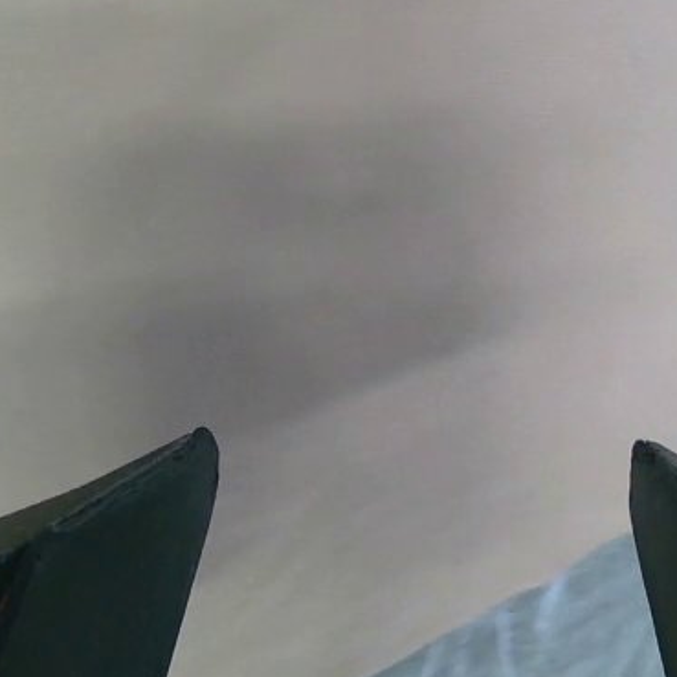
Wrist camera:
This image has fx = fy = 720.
### What's the along-axis gap between the gripper tips and the tan cloth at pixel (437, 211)? Answer in centimeters. A rough figure will do. Write numbers in words.
Nine centimetres

